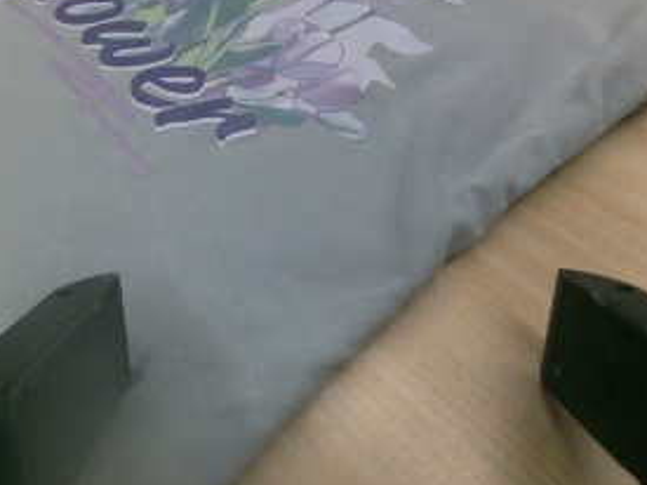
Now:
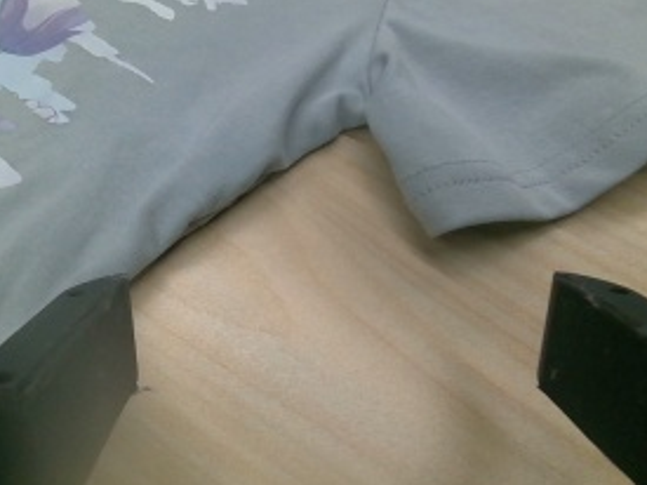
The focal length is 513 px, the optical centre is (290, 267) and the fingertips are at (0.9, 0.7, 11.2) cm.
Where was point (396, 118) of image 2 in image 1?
out of view
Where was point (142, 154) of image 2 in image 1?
[556, 38]
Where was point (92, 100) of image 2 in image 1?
out of view
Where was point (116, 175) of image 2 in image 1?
[535, 54]
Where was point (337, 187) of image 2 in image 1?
out of view
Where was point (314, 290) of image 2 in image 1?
out of view
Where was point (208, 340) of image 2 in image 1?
out of view
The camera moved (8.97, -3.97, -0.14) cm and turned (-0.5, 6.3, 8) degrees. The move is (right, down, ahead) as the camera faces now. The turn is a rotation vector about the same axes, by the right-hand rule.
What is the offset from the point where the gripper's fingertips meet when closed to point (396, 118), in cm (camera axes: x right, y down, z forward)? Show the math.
Match in image 1: out of view, so can't triangulate
Depth by eye ≈ 14.5 cm
Right of the camera = (x - centre x) · depth / focal length = (396 - 290) · 14.5 / 513 = 3.0 cm
Down from the camera = (y - centre y) · depth / focal length = (118 - 267) · 14.5 / 513 = -4.2 cm
From the fingertips = (right, down, depth) - fingertips = (3.0, -4.2, 14.5) - (0.9, 0.7, 11.2) = (2.1, -4.9, 3.3) cm
Between the fingers? no
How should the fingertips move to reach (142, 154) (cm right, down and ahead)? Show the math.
Match in image 1: (556, 38)
Lens distortion: small
With the camera's turn undone = (556, 38) rotated by (0.5, -6.3, -8) degrees = (457, 14)
Parallax in x = 457 - 142 = 315 px
Pixels from centre = 457 - 290 = 167 px
Depth = (focal length · move right - pixels from centre · move ahead) / parallax = (513 · 8.97 - 167 · (-0.14)) / 315 = (4601.61 - (-23.38)) / 315 = 4624.99 / 315 = 14.7 cm
Right of the camera = (x - centre x) · depth / focal length = (142 - 290) · 14.7 / 513 = -4.2 cm
Down from the camera = (y - centre y) · depth / focal length = (154 - 267) · 14.7 / 513 = -3.2 cm
From the fingertips = (right, down, depth) - fingertips = (-4.2, -3.2, 14.7) - (0.9, 0.7, 11.2) = (-5.1, -3.9, 3.5) cm
Between the fingers? no
